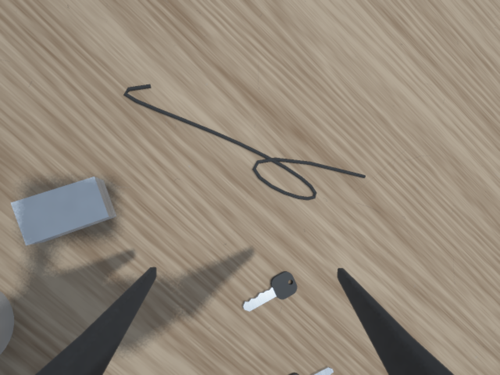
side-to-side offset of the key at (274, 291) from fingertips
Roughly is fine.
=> Right by 2 centimeters.
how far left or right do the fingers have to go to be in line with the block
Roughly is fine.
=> Left by 12 centimeters.
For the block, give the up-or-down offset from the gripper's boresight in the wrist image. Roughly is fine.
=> Up by 2 centimeters.
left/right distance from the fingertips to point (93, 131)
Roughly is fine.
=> Left by 11 centimeters.
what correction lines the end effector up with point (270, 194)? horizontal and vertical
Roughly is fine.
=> Right by 2 centimeters and up by 2 centimeters.
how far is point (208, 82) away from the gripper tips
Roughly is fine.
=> 16 centimeters.
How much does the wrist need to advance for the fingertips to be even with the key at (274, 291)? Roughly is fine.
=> 8 centimeters.
